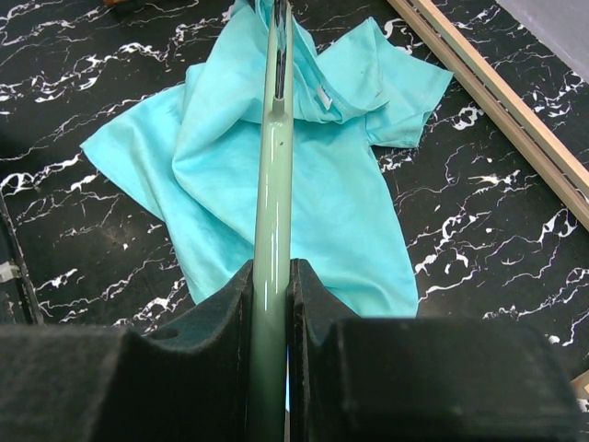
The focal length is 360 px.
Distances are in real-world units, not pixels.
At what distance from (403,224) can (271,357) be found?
317 millimetres

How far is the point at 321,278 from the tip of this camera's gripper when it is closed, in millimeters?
188

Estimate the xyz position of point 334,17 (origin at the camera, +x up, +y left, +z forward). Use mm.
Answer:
(291, -56, 507)

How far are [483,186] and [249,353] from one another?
39.5 cm

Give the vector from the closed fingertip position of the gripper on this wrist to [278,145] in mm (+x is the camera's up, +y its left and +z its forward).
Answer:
(45, -2, -20)

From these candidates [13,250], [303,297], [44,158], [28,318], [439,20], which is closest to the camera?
[303,297]

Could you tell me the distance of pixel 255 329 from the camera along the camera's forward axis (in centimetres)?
10.9

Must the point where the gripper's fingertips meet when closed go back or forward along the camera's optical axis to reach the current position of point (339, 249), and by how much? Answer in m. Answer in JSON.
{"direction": "forward", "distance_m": 0.219}

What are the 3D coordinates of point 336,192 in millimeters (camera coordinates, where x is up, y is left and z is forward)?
(35, -45, 399)

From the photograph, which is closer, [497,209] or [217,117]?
[217,117]

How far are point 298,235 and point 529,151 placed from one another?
287mm

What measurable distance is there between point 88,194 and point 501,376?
1.465ft

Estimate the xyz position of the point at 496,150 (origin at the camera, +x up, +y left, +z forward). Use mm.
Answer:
(88, -241, 431)

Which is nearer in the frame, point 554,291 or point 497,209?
point 554,291

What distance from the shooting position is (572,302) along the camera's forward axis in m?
0.365

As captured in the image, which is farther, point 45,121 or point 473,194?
point 45,121

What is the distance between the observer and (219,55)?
0.406 meters

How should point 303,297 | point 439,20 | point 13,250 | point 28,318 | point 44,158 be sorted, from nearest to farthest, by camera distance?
1. point 303,297
2. point 28,318
3. point 13,250
4. point 44,158
5. point 439,20

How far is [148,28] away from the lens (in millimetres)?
494

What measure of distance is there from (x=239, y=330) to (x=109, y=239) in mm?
356

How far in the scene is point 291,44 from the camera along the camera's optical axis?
15.8cm

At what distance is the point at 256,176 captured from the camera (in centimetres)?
37.9

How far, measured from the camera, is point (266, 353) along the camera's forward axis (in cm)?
10.5

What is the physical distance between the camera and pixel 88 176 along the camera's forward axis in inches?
16.07

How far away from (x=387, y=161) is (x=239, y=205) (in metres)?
0.184

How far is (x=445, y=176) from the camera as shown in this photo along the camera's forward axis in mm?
417

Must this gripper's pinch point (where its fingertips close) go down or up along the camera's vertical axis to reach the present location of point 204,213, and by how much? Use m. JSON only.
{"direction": "up", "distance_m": 0.028}
